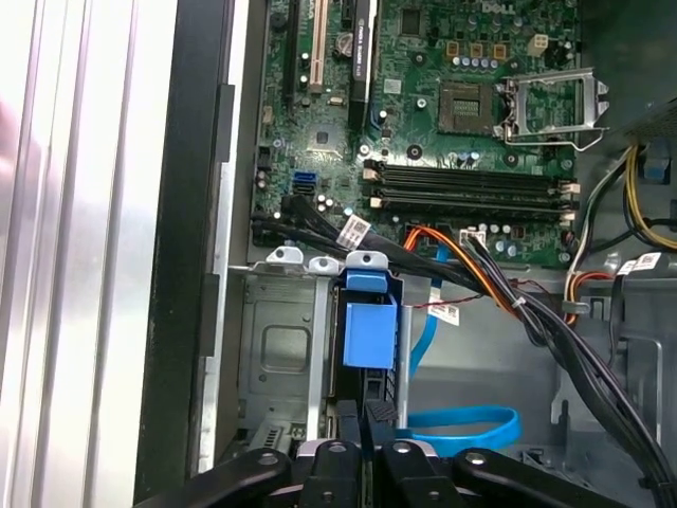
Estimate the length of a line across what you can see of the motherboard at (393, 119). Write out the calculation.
Real size ≈ 23.8 cm
Endpoints: (260, 109), (573, 134)
Size in pixels = sqrt((573 - 260)^2 + (134 - 109)^2) = 314 px
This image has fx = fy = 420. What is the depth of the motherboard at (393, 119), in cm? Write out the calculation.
Distance = focal length * real size / size in pixels = 420 * 23.8 / 314 = 31.8 cm
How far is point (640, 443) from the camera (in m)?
0.202
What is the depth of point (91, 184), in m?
0.337
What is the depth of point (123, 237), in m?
0.334
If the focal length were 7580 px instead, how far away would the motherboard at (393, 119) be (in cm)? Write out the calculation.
Distance = focal length * real size / size in pixels = 7580 * 23.8 / 314 = 574.5 cm
